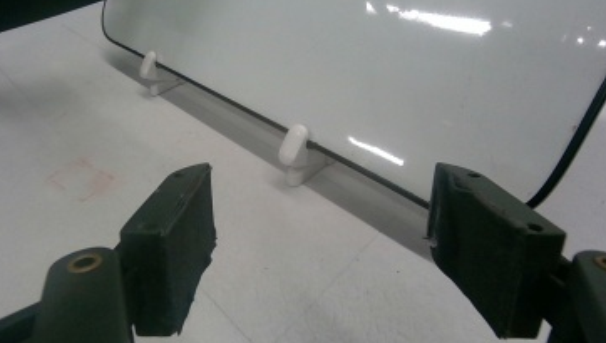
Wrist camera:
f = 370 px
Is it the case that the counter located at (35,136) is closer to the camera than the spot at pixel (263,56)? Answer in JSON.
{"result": false}

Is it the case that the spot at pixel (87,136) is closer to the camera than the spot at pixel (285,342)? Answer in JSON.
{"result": false}

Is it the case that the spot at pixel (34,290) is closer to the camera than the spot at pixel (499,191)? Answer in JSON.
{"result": false}

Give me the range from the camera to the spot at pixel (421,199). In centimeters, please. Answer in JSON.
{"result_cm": 16.4}

